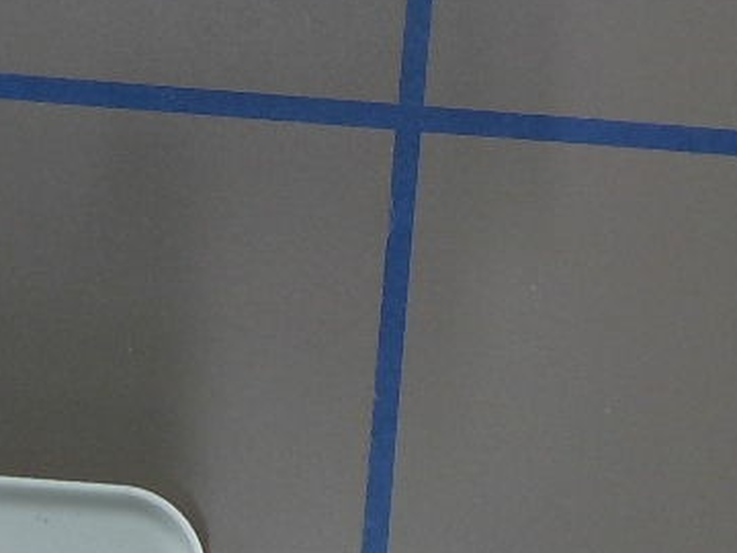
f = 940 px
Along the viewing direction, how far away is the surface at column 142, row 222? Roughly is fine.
361 mm
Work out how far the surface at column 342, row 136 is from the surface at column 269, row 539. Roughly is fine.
159 mm
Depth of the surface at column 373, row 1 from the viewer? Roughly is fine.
370 mm
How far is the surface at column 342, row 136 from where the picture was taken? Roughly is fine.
369 mm
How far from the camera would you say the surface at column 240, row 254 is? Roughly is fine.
364 mm
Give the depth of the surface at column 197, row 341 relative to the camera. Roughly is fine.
362 mm
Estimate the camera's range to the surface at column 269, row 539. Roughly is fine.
363 mm
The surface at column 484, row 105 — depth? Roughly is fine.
374 mm
